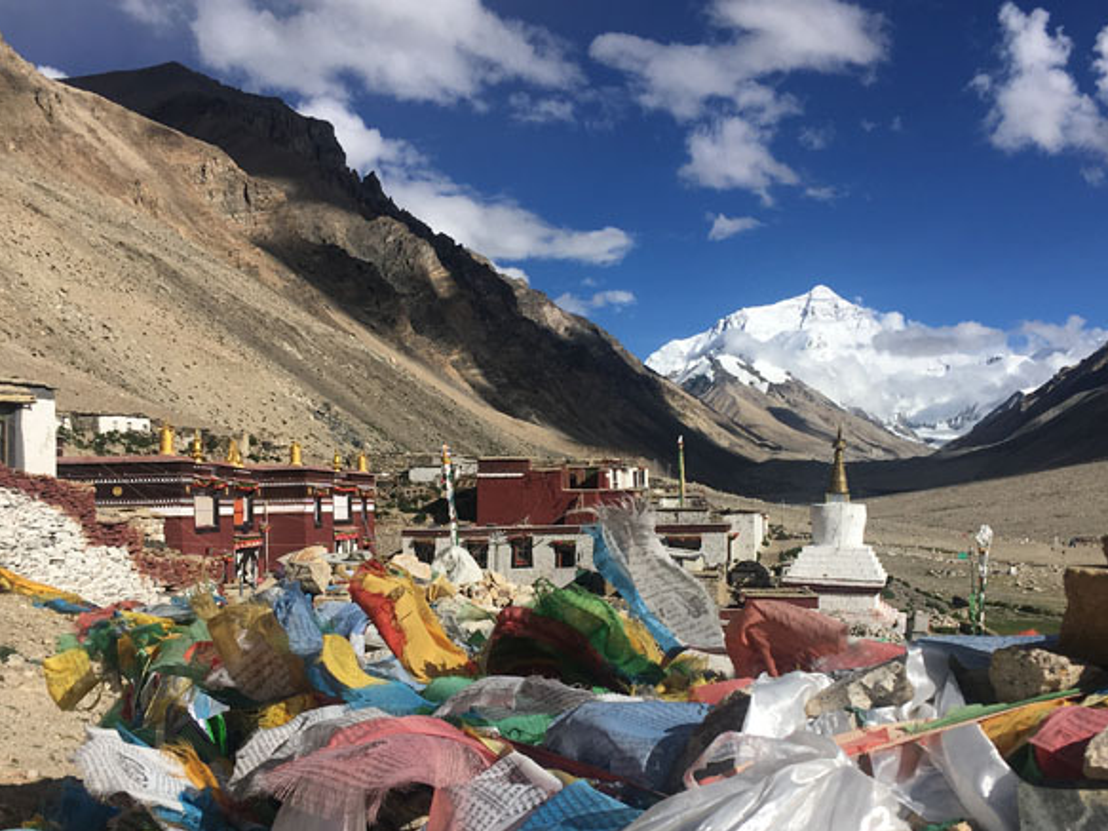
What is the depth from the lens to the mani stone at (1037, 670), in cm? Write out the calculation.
Edges: (990, 685), (1085, 665)
Real span across the line of sight ≈ 37.4 cm
Span in pixels = √((1085 - 990)² + (685 - 665)²) = 97 px
Focal length ≈ 960 px
Distance = focal length × real span / span in pixels = 960 × 37.4 / 97 = 370.1 cm
